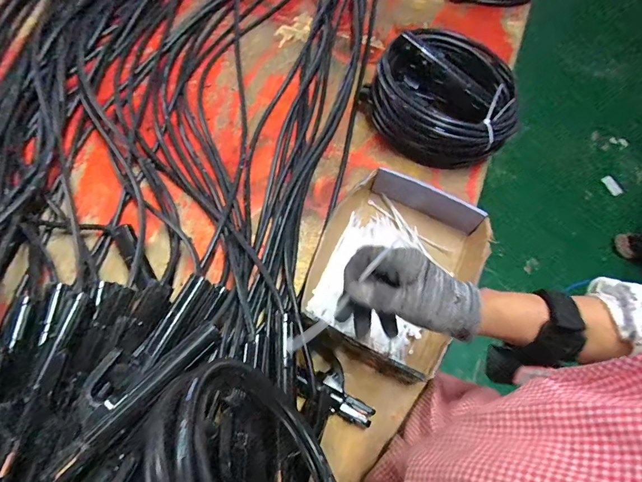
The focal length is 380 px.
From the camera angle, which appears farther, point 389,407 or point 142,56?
point 142,56

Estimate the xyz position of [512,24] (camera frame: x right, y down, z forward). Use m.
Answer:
(0.367, -0.414, 0.735)

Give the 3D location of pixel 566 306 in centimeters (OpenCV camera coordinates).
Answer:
(20.3, 5.4, 31.7)

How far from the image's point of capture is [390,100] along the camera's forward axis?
1.884 feet

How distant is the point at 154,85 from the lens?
63.9 centimetres

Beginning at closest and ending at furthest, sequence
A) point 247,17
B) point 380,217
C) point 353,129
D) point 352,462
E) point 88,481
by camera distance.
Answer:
1. point 88,481
2. point 352,462
3. point 380,217
4. point 353,129
5. point 247,17

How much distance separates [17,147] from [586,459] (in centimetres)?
75.0

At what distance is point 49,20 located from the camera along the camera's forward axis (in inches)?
26.08

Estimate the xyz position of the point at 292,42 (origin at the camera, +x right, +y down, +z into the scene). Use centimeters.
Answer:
(-5.3, -36.4, 70.3)

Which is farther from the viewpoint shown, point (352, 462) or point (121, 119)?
point (121, 119)

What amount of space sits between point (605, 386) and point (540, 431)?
4.5cm

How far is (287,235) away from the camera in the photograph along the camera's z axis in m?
0.548

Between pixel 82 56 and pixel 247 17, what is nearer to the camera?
pixel 82 56

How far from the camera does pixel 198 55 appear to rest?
0.673m

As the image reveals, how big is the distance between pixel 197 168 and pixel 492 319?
471 mm

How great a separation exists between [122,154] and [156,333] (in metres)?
0.299

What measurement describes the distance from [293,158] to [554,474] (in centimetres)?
50.6

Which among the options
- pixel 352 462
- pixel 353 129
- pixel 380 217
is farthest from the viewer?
pixel 353 129

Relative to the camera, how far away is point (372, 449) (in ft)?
1.524

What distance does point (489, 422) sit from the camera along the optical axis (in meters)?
0.258

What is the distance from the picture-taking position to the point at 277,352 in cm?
44.3

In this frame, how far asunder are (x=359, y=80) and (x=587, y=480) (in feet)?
2.063

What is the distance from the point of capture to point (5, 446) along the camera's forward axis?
38.5 cm
